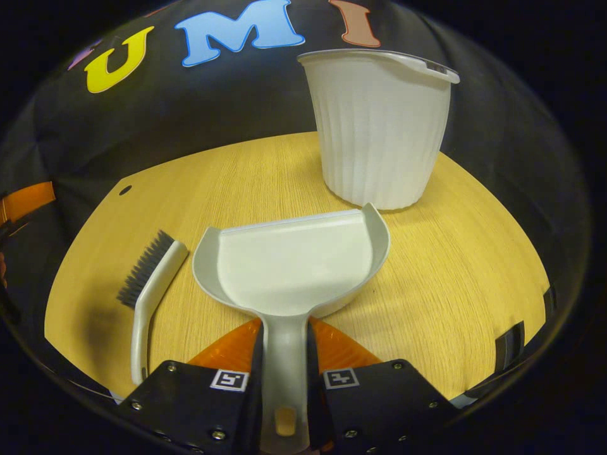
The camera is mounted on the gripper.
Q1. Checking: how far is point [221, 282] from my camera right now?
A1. 18.8 cm.

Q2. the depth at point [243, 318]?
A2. 17.0 cm.

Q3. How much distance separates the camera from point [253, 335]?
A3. 10.6 cm.

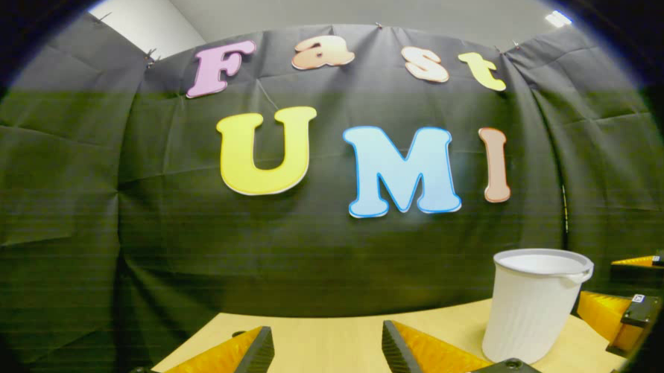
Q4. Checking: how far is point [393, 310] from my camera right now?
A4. 69.8 cm.

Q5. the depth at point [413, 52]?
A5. 96.5 cm.

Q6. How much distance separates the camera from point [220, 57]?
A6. 94.5 cm.

